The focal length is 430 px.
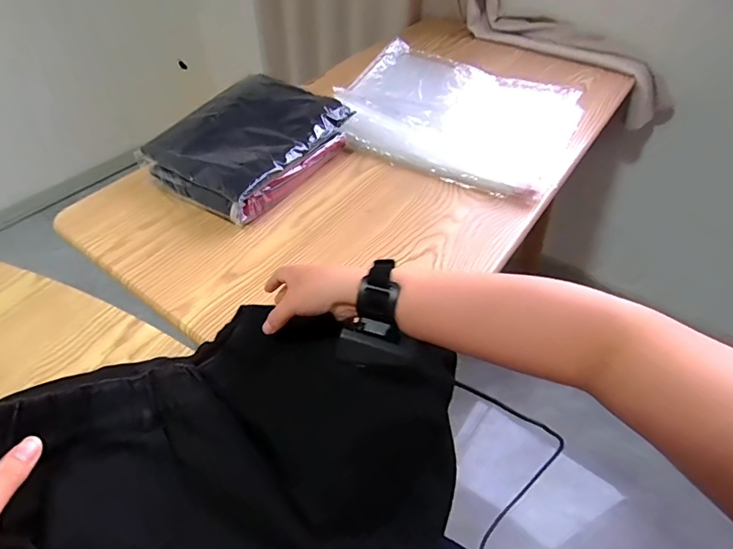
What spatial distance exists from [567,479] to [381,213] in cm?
88.4

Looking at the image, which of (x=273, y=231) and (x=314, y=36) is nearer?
(x=273, y=231)

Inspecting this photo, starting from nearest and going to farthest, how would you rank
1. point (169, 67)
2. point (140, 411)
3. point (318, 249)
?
point (140, 411), point (318, 249), point (169, 67)

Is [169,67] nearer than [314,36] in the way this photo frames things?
No

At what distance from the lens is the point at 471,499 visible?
1150 mm

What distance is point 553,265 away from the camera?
1.509 metres

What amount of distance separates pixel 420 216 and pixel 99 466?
0.495 meters

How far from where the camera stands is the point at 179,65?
199.3 centimetres

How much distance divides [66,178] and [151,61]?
0.746m

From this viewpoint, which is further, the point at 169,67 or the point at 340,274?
the point at 169,67

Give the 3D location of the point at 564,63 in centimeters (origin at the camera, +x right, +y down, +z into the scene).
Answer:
(46.7, -50.4, 107.0)

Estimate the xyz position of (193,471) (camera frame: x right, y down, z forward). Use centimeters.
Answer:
(-14.1, 16.0, 33.9)

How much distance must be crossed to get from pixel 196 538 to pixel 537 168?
0.743 metres

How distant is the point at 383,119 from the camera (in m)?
0.750

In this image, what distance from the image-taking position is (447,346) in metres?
0.392

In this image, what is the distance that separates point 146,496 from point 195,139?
522 mm

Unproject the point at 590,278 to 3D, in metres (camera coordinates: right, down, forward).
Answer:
(0.743, 0.012, 1.507)

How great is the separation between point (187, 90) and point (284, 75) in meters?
0.702

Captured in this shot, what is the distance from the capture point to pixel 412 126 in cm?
73.5

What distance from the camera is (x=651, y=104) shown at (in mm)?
1128

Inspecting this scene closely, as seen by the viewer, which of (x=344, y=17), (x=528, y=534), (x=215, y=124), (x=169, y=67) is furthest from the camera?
(x=169, y=67)

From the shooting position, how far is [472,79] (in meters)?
0.905

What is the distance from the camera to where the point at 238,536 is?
1.087 ft
